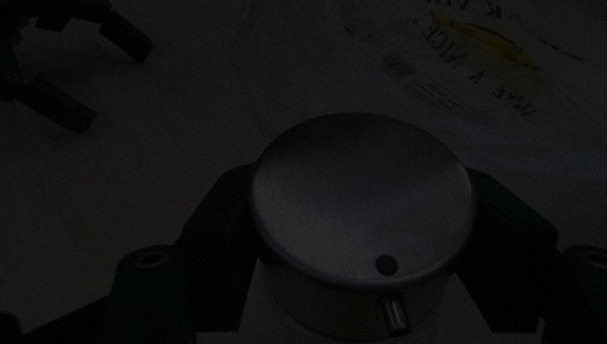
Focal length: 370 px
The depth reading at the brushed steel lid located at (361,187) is 7 cm.
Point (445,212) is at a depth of 7 cm.
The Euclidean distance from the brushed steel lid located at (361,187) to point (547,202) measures 15 cm.
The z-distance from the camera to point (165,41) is 35 cm.
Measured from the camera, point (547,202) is 18 cm away.
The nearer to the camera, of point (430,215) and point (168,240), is point (430,215).
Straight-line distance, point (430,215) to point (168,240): 17 cm.
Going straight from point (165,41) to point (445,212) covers 35 cm.
